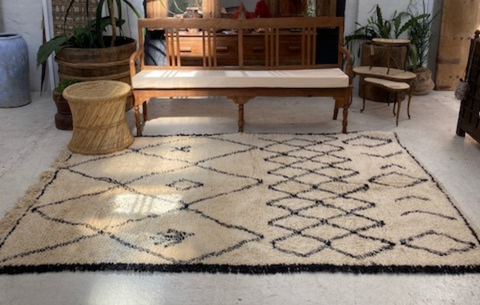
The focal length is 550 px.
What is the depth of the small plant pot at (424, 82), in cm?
579.3
